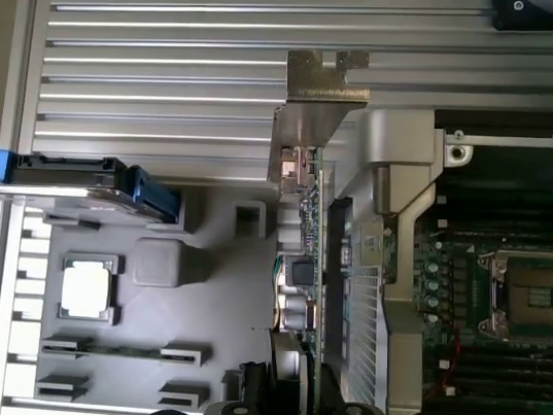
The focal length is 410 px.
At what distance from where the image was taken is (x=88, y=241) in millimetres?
378

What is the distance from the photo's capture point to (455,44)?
0.412 m

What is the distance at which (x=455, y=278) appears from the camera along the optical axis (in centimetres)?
34.9

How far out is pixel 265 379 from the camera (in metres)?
0.122

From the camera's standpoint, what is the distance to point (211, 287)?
1.217ft

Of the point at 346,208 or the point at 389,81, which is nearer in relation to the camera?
the point at 346,208

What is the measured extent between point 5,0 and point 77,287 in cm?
153.1

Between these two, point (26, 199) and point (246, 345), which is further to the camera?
point (246, 345)

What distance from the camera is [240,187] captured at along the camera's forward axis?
0.388 metres

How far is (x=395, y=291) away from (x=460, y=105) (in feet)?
0.838

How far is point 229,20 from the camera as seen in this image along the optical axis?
0.421 m

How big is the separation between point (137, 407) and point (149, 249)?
0.202 meters

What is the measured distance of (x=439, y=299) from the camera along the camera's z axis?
0.352 metres

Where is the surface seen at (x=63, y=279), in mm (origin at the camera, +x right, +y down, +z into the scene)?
(-202, 68, 369)

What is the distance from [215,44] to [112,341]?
1.012ft

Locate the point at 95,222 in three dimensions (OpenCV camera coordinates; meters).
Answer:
(-0.170, 0.014, 0.370)

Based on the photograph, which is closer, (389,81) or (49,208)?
(49,208)
